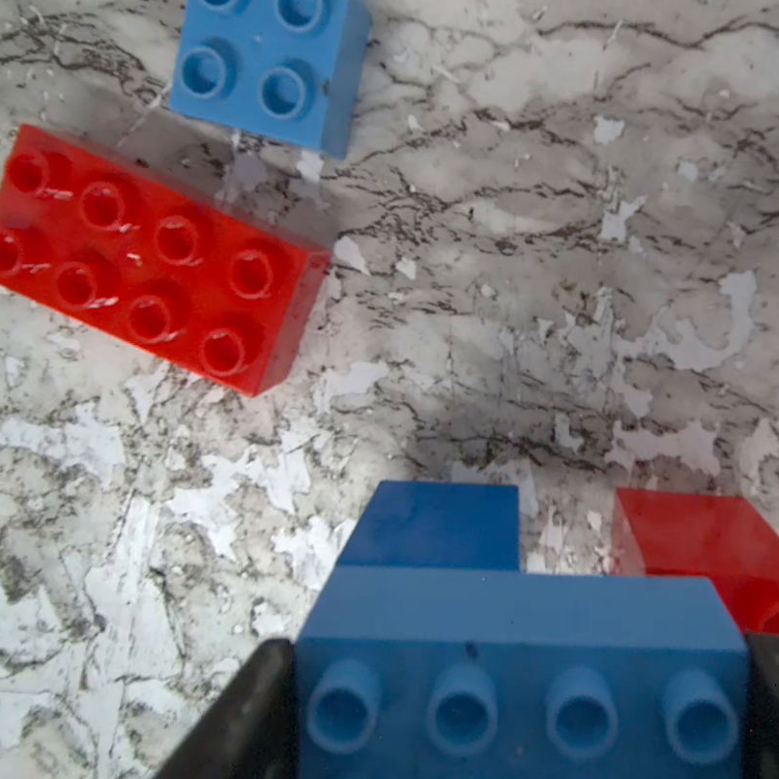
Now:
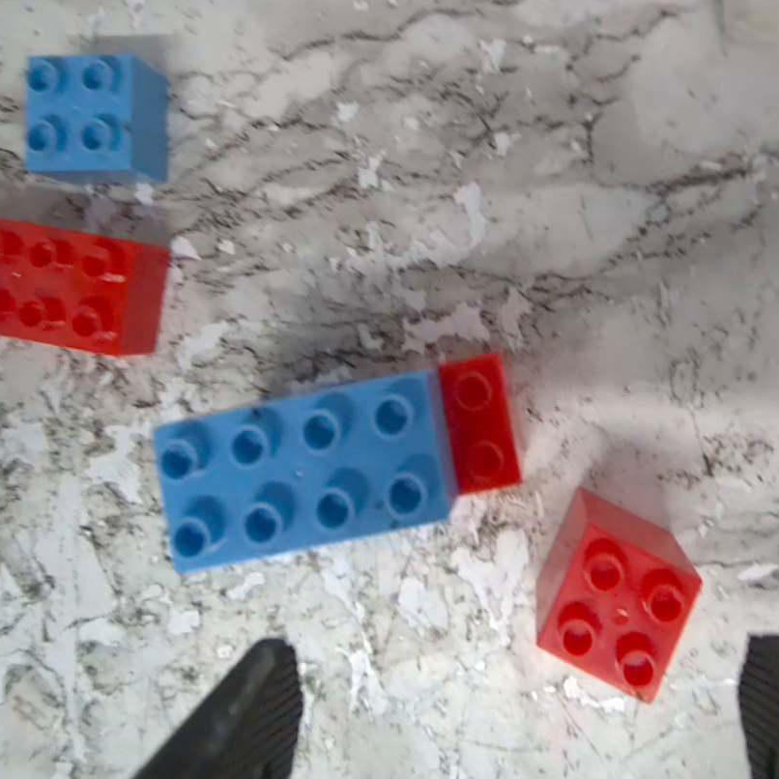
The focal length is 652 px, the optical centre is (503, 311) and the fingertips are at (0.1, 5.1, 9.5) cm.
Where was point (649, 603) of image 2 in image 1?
out of view
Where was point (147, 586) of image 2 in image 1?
[222, 657]
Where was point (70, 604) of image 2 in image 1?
[120, 654]
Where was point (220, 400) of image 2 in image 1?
[358, 461]
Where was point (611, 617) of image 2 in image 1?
out of view
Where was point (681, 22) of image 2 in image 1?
out of view
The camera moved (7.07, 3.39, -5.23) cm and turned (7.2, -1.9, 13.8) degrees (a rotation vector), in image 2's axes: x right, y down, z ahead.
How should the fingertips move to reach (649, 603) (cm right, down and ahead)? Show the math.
Same point in image 1: out of view, so can't triangulate
Depth ~ 15.6 cm
Right of the camera ~ 3.5 cm
Down from the camera ~ 6.5 cm
From the fingertips = (right, down, depth) - fingertips = (3.5, 6.5, 15.6) - (0.1, 5.1, 9.5) = (3.4, 1.4, 6.1) cm
Would the fingertips close on that exact spot? no
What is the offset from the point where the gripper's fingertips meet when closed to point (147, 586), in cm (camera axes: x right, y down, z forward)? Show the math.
Same point in image 1: (222, 657)
Lens distortion: small
Without the rotation = (222, 657) rotated by (-7.2, 1.9, -13.8) degrees = (331, 825)
Shift in y = 825 - 586 = 239 px
Pixels from centre = 825 - 311 = 514 px
Depth = (focal length * move down - pixels from centre * move ahead) / shift = (652 * 3.39 - 514 * (-5.23)) / 239 = (2210.28 - (-2688.22)) / 239 = 4898.5 / 239 = 20.5 cm
Right of the camera ~ -11.3 cm
Down from the camera ~ 8.1 cm
From the fingertips = (right, down, depth) - fingertips = (-11.3, 8.1, 20.5) - (0.1, 5.1, 9.5) = (-11.4, 3.0, 11.0) cm
Would the fingertips close on that exact spot? no
